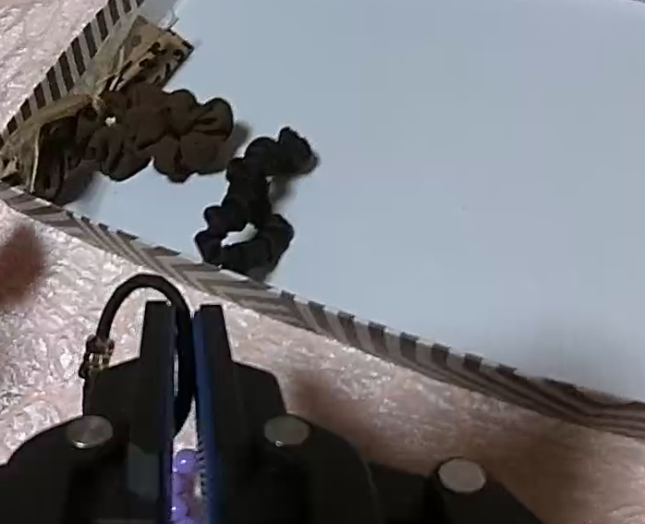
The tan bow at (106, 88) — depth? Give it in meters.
The tan bow at (106, 88) has a depth from the camera of 0.262 m.
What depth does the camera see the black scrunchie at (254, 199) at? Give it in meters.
The estimated depth of the black scrunchie at (254, 199) from the camera is 0.228 m.
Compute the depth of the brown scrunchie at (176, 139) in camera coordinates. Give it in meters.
Measured from the camera, the brown scrunchie at (176, 139) is 0.245 m away.
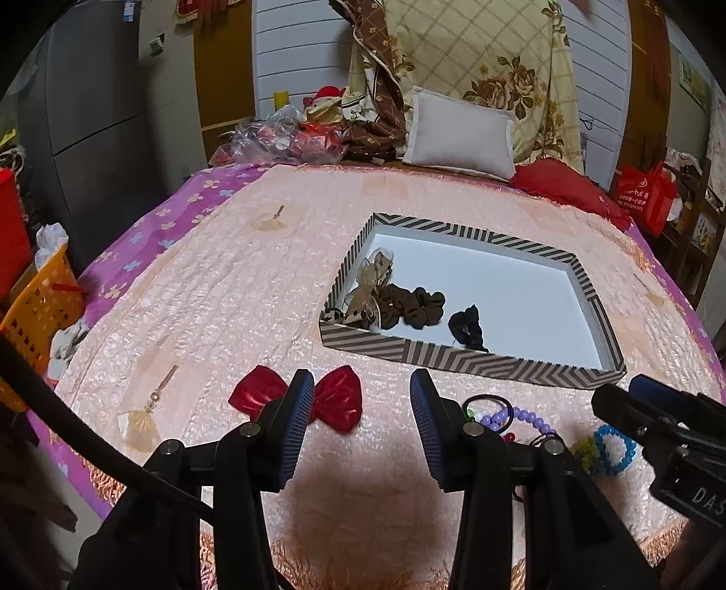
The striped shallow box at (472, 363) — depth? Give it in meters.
The striped shallow box at (472, 363) has a depth from the camera of 0.228 m.
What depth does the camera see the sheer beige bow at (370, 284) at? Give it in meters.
The estimated depth of the sheer beige bow at (370, 284) from the camera is 0.287 m.
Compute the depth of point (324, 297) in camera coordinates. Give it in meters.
Measured from the camera, point (324, 297) is 0.315 m away.
